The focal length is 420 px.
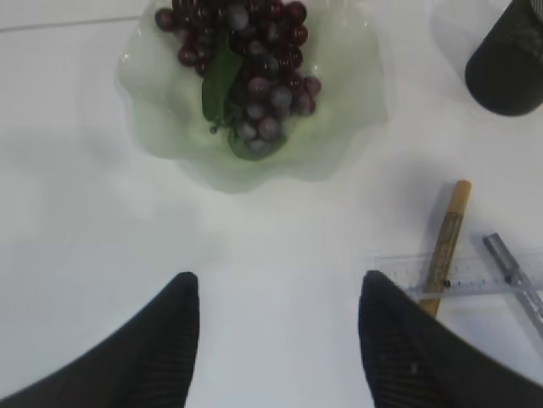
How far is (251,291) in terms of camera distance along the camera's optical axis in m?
0.34

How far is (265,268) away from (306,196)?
0.241 feet

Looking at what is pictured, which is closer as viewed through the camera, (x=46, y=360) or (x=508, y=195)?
(x=46, y=360)

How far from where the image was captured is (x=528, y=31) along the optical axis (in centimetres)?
33.0

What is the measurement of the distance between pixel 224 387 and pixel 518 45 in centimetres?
35.8

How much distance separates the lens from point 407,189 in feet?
1.24

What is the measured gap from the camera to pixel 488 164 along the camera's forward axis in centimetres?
38.6

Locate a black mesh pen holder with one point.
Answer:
(509,59)

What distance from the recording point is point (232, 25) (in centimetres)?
33.6

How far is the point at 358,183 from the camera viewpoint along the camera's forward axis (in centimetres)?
37.8

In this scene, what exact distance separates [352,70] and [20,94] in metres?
0.31

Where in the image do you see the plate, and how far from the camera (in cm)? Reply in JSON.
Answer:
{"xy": [339, 127], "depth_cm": 37.1}

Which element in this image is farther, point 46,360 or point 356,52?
point 356,52

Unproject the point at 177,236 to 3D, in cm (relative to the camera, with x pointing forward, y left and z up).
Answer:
(35.8, 8.1, -4.0)

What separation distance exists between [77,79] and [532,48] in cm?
40.2

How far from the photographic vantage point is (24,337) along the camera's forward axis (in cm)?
32.9

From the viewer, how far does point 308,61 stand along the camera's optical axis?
15.96 inches

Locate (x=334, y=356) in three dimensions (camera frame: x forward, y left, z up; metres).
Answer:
(0.327, -0.049, -0.129)
